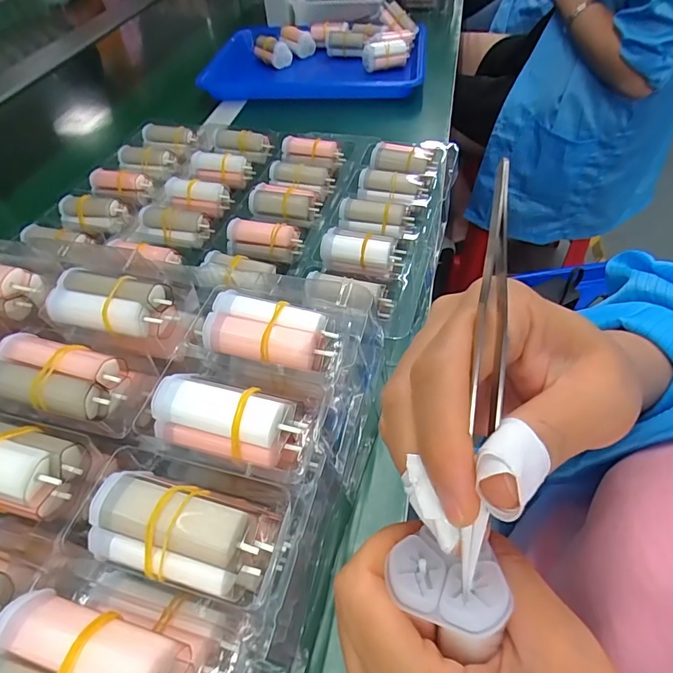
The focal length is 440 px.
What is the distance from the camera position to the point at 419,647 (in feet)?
0.40

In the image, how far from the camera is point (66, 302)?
259 millimetres

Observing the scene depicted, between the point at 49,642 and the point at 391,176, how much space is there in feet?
1.38

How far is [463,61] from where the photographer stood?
55.15 inches

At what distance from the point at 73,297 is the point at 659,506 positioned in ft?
1.00

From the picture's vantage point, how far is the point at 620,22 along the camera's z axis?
75.2cm

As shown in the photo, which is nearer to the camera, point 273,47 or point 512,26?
point 273,47

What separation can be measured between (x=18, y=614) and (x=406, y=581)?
13.5 cm

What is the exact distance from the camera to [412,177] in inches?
17.25

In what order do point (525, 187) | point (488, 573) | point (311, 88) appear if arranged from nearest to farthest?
point (488, 573)
point (311, 88)
point (525, 187)

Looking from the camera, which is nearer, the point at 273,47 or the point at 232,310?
the point at 232,310

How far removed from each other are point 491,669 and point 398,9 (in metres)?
0.88

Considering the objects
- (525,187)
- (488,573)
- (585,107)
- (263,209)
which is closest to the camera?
(488,573)

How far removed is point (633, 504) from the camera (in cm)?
17.8

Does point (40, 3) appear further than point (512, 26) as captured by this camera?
No

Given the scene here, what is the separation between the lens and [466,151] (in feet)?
3.52

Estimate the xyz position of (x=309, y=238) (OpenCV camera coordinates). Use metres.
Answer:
(-0.026, -0.096, 0.430)

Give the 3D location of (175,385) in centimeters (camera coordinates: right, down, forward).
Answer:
(-7.6, 2.3, 21.0)

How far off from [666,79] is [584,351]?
885 millimetres

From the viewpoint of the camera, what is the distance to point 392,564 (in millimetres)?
141

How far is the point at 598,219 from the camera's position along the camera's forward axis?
1058mm

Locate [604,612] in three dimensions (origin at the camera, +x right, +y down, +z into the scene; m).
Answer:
(0.105, 0.108, 0.174)

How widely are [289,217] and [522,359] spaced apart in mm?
325
